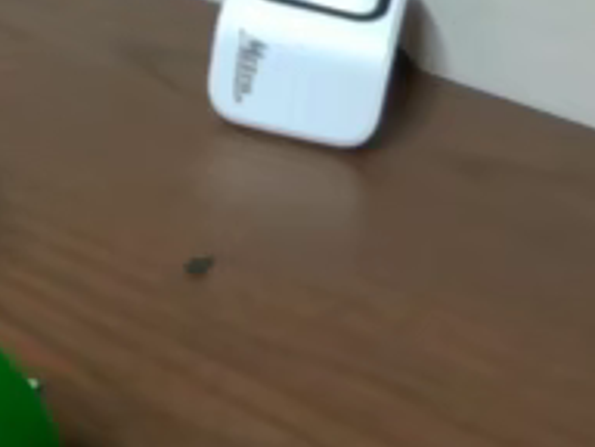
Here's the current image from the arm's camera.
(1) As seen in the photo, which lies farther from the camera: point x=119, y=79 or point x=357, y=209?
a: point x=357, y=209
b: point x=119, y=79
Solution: b
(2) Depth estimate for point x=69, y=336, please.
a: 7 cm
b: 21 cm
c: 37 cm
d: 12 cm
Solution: c
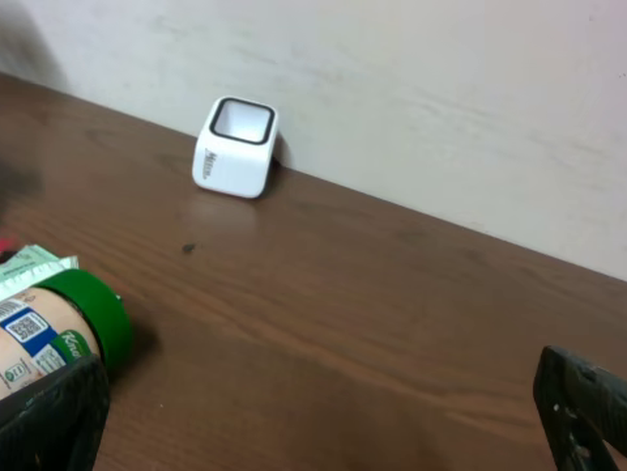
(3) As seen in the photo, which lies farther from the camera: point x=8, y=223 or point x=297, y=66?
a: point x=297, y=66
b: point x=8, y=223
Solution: a
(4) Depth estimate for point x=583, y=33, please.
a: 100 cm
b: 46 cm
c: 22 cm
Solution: b
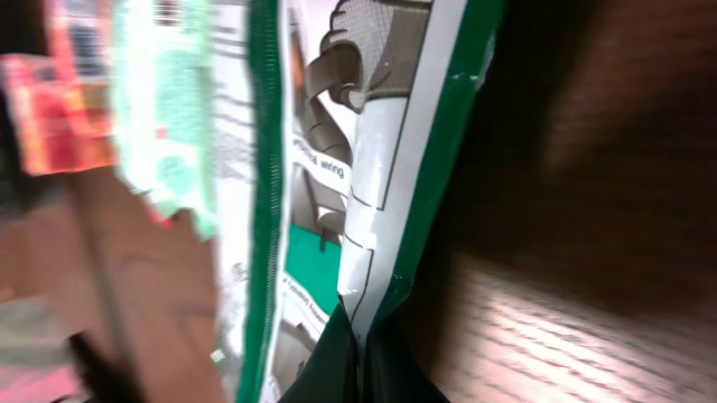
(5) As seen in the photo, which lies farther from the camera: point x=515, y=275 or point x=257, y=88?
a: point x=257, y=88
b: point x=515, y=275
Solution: a
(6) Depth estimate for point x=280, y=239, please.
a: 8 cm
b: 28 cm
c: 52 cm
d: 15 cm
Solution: d
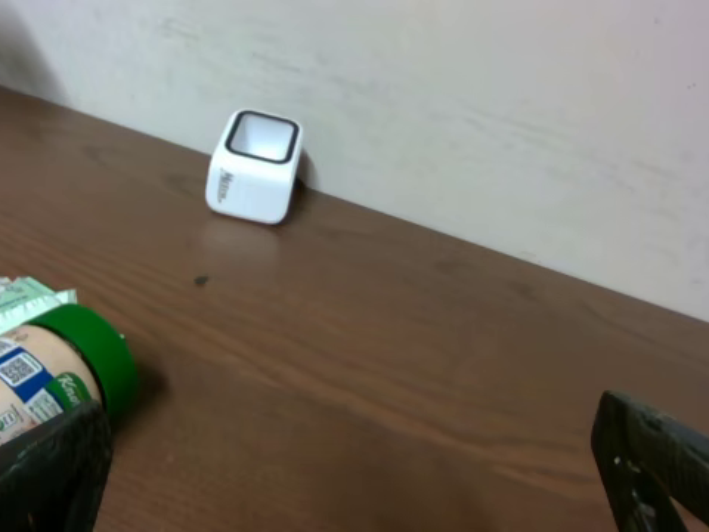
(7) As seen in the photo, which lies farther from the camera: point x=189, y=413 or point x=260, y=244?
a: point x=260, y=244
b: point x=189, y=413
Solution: a
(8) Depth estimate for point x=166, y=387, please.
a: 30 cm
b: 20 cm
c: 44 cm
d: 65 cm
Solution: a
